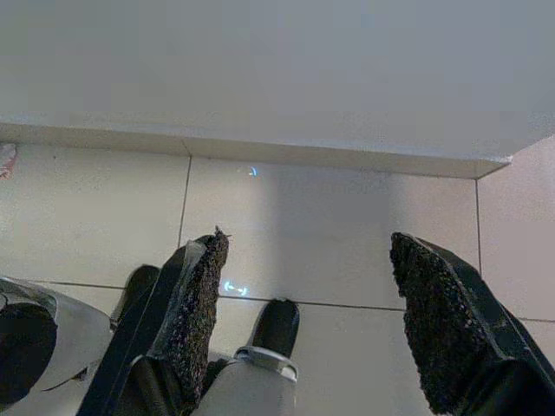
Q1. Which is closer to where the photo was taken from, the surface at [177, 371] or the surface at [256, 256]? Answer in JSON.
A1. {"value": "surface at [177, 371]"}

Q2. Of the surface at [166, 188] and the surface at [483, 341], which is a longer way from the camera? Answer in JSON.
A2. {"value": "surface at [166, 188]"}

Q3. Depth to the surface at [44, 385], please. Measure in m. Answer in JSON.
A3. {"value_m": 0.331}

